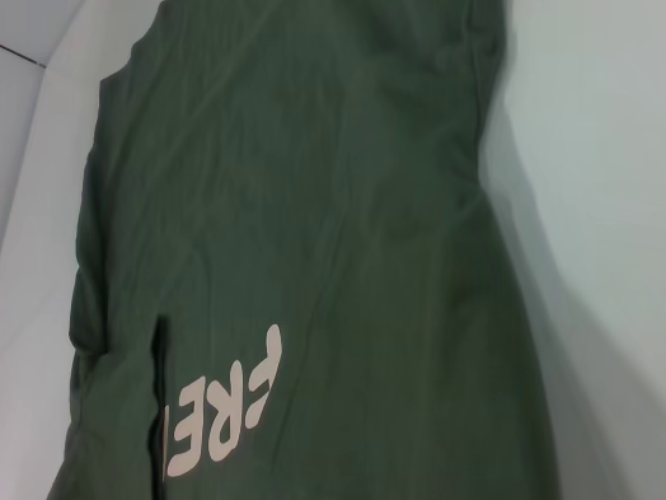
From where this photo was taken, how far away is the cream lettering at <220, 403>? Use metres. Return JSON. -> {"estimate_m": 0.418}
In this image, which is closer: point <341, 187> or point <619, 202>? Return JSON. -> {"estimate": "point <619, 202>"}
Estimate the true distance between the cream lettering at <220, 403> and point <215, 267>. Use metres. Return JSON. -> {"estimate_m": 0.098}
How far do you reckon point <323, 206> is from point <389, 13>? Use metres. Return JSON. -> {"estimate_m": 0.107}
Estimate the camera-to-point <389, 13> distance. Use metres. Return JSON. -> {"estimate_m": 0.403}
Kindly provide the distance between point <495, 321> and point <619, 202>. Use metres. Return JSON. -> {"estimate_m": 0.057}
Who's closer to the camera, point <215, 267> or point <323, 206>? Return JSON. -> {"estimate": "point <323, 206>"}
